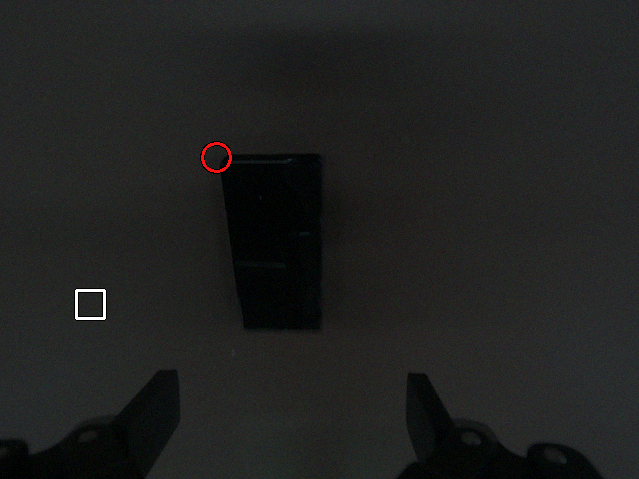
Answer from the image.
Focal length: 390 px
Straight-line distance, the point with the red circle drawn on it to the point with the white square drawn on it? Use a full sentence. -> The point with the red circle drawn on it and the point with the white square drawn on it sit about 7.3 inches from each other.
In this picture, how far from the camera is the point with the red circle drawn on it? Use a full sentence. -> Looking through the camera, the point with the red circle drawn on it is about 10.9 inches away.
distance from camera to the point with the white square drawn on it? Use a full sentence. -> The depth at the point with the white square drawn on it is 13.3 inches.
